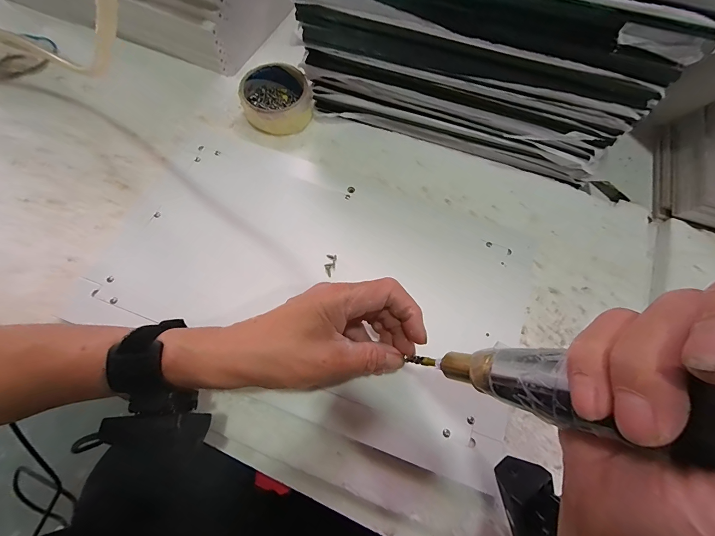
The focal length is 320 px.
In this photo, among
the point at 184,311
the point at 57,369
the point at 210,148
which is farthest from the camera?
the point at 210,148

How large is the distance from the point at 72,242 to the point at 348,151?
12.82 inches

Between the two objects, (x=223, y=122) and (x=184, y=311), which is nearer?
(x=184, y=311)

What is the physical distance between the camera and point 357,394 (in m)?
0.277

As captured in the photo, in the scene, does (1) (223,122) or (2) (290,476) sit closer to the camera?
(2) (290,476)

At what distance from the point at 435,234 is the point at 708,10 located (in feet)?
0.861

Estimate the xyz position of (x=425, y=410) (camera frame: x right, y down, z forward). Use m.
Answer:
(0.060, 0.125, 0.279)

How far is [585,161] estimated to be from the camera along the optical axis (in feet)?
1.176

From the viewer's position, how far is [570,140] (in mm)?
343

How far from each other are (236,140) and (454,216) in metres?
0.283

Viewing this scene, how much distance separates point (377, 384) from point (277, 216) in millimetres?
221

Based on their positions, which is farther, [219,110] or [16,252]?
[219,110]

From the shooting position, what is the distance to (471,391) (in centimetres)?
28.5

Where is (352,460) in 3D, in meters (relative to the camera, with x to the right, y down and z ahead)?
(-0.004, 0.165, 0.274)

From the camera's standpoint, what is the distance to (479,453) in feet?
0.882

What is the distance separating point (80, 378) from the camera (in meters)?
0.227

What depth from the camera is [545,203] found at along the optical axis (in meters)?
0.388

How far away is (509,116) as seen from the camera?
349mm

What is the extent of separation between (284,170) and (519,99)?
269mm

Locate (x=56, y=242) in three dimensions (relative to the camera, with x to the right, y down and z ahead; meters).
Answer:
(-0.324, -0.027, 0.342)

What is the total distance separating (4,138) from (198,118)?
221mm

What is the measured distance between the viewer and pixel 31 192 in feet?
1.192

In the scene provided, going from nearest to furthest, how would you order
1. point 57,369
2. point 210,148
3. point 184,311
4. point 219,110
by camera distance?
point 57,369
point 184,311
point 210,148
point 219,110
